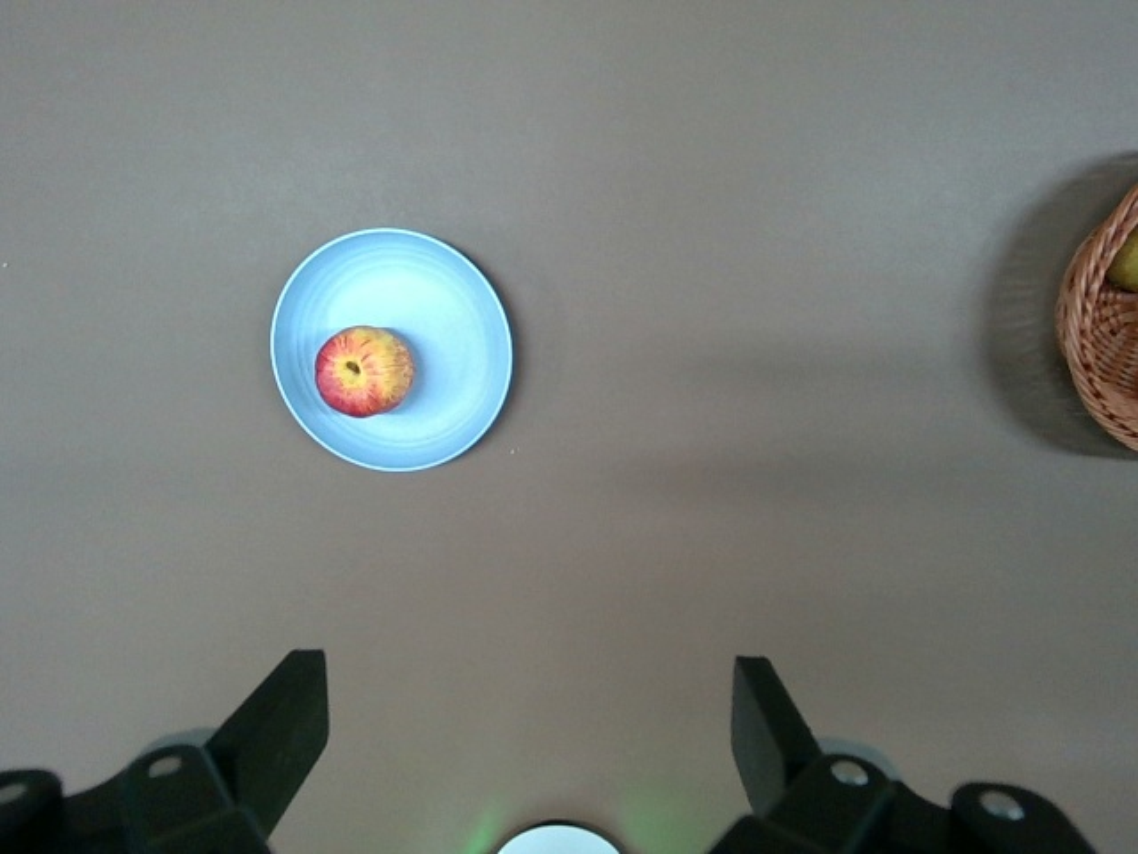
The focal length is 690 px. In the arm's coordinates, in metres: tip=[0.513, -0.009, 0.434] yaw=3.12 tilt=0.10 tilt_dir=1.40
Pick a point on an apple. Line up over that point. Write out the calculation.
Apple: pixel (365, 365)
Going straight down, the gripper lands at: (570, 410)
Offset right in the picture ≈ -0.154 m
Offset up in the picture ≈ 0.048 m
Picture right, in the arm's axes = (cos(yaw), sin(yaw)) = (cos(3.12), sin(3.12)) = (-1.000, 0.022)
Picture up, in the arm's axes = (-sin(yaw), cos(yaw)) = (-0.022, -1.000)
Move = offset right * picture right + offset up * picture up = -0.154 * (-1.000, 0.022) + 0.048 * (-0.022, -1.000) = (0.153, -0.051) m
Target = tip + move = (0.513, -0.009) + (0.153, -0.051) = (0.666, -0.060) m
Distance to move = sqrt(0.153^2 + (-0.051)^2) = 0.161 m
Lined up to begin with (within 0.02 m)? 0.161 >= 0.02, so no
